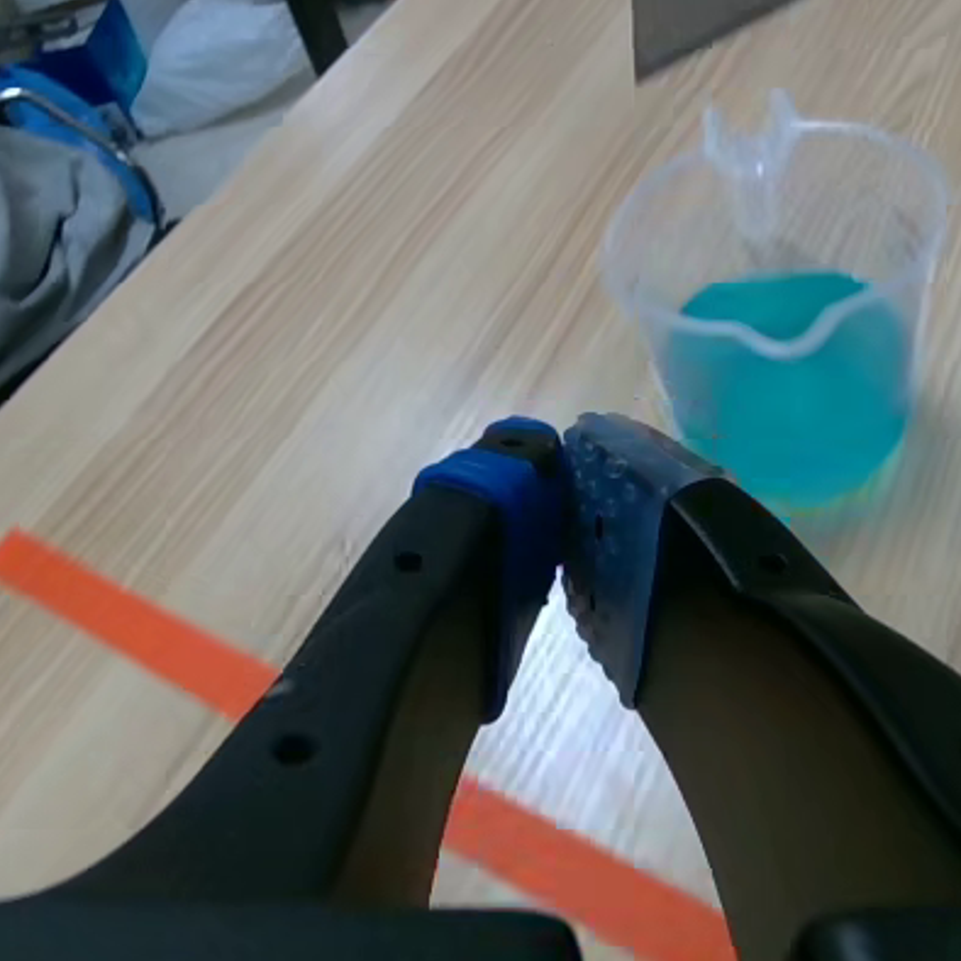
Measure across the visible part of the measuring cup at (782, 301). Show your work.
Physical size ≈ 9.4 cm
Edges: (609, 236), (917, 353)
Size in the image = √((917 − 609)² + (353 − 236)²) = 329 px
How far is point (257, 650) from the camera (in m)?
0.324
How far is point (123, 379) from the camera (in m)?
0.431
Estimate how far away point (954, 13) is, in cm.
44.3
